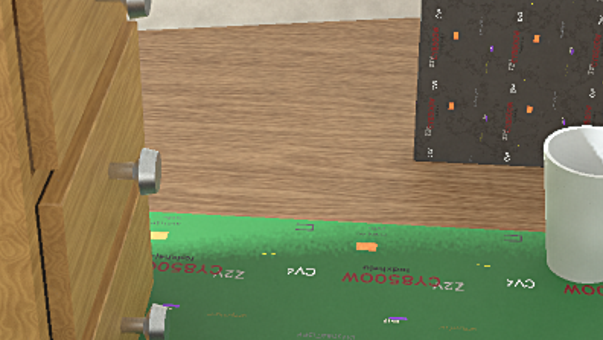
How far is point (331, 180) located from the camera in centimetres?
275.1

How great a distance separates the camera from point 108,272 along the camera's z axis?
31.26 inches

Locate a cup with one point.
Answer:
(590, 202)

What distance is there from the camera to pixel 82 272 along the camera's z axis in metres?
0.704

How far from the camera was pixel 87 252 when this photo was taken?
2.342ft

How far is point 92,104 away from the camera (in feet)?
2.429

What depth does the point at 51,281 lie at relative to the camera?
675 mm

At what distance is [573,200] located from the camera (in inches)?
36.70
